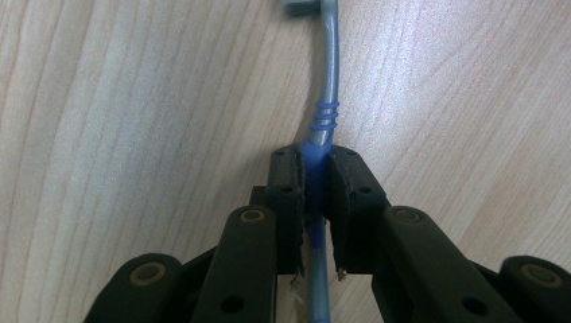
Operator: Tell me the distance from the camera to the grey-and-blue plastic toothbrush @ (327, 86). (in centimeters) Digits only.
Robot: 9.1
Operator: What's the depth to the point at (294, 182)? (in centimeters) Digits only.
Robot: 7.6
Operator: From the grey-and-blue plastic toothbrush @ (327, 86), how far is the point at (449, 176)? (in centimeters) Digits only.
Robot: 5.9
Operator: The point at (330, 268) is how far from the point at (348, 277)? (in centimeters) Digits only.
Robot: 1.8
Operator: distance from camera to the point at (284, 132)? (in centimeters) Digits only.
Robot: 10.1
